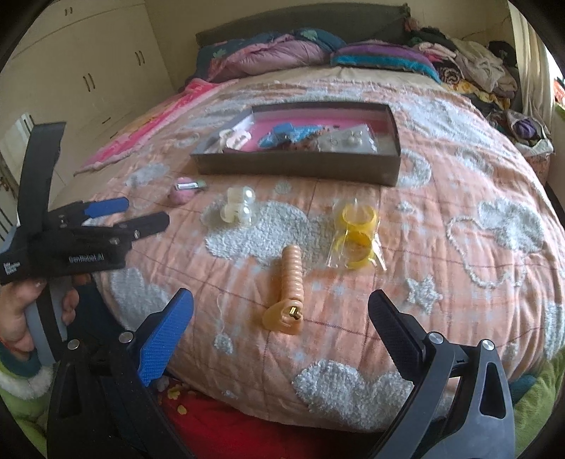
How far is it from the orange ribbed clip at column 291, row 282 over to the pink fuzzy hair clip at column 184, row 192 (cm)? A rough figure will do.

The pink fuzzy hair clip at column 184, row 192 lies at a distance from the orange ribbed clip at column 291, row 282 of about 20 centimeters.

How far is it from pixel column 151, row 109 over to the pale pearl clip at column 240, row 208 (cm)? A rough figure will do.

The pale pearl clip at column 240, row 208 lies at a distance from pixel column 151, row 109 of about 162 centimeters.

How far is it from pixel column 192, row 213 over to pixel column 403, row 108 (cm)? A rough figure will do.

Pixel column 403, row 108 lies at a distance from pixel column 192, row 213 of about 51 centimeters.

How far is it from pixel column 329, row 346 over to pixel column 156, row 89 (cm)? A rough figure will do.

Pixel column 156, row 89 lies at a distance from pixel column 329, row 346 of about 312 centimeters.

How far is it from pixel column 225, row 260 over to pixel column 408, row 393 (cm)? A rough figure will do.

Pixel column 408, row 393 lies at a distance from pixel column 225, row 260 of about 21 centimeters.

